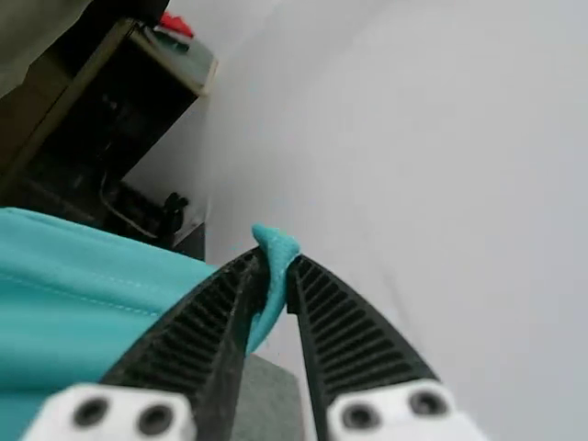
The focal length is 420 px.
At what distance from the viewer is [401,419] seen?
0.073 m

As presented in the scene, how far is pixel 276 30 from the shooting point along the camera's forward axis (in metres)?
1.162

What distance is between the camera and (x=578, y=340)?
16.56 inches

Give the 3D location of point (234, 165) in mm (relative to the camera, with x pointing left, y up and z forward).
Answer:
(138, 124, 1059)

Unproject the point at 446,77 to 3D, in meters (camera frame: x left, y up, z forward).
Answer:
(-0.255, 0.221, 0.677)

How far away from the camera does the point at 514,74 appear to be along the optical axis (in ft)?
1.939

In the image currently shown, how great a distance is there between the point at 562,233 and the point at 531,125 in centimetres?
15.8

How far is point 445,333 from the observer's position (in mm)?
521

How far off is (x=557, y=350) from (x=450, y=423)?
0.447 meters

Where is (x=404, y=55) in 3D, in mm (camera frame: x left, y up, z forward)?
(-212, 291, 766)

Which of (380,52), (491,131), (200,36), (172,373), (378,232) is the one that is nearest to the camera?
(172,373)

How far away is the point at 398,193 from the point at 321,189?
17.5 centimetres

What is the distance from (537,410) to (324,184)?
1.593 feet

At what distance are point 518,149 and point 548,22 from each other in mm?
200

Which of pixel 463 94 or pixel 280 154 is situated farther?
pixel 280 154

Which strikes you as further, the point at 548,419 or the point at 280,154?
the point at 280,154

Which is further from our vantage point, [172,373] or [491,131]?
[491,131]

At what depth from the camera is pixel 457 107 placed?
640 millimetres

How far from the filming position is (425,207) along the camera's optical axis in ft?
2.005

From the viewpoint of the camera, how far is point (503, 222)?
0.522 meters

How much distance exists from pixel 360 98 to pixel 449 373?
0.519 meters

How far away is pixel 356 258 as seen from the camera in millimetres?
669

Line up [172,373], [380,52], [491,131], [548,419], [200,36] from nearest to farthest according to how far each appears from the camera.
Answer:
[172,373] → [548,419] → [491,131] → [380,52] → [200,36]
